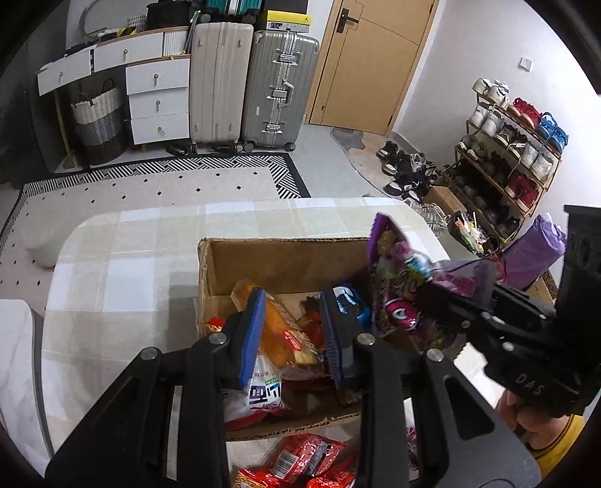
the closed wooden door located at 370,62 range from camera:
147.8 centimetres.
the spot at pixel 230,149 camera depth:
123.4 centimetres.
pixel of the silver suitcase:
280,85
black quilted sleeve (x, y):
Not found.
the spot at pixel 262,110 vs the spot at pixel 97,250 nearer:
The spot at pixel 97,250.
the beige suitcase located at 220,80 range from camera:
90.3 centimetres.
